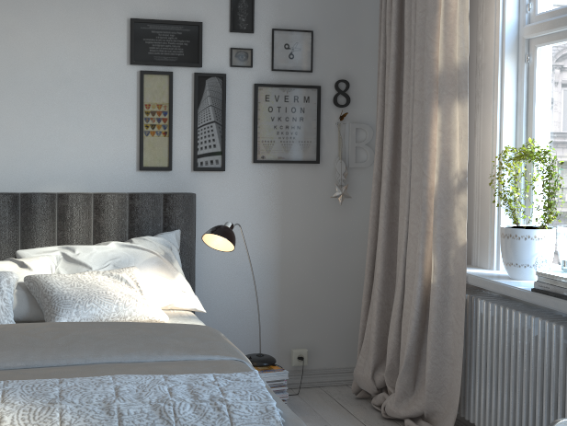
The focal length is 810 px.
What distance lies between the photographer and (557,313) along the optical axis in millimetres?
3183

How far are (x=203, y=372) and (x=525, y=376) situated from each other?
1291 millimetres

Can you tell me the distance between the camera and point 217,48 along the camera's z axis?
4178mm

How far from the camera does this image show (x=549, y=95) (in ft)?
11.2

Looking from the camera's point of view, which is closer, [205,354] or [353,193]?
[205,354]

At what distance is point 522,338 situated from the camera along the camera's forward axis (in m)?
3.17

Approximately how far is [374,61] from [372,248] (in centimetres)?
105

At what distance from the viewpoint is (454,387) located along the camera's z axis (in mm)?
3567

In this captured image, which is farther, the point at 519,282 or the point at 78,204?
the point at 78,204

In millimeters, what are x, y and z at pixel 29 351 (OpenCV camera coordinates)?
(-828, 450, 2651)

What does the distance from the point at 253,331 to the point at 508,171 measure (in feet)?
5.31

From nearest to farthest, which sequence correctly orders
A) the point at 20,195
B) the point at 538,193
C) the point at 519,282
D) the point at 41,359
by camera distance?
the point at 41,359
the point at 519,282
the point at 538,193
the point at 20,195

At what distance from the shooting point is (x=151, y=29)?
160 inches

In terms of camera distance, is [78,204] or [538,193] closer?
[538,193]

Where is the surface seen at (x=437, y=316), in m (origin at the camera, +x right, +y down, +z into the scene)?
(0.67, 0.45, 3.57)

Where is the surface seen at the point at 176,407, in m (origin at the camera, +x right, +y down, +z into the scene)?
(-0.27, 0.50, 2.10)

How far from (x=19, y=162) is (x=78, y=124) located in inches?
13.3

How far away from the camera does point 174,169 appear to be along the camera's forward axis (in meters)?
4.16

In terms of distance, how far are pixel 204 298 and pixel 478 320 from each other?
1459 mm

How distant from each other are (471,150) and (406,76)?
1.53 feet

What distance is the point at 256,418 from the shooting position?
2.11 metres

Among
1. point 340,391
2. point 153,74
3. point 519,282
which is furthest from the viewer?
point 340,391

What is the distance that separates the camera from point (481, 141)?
12.0 ft
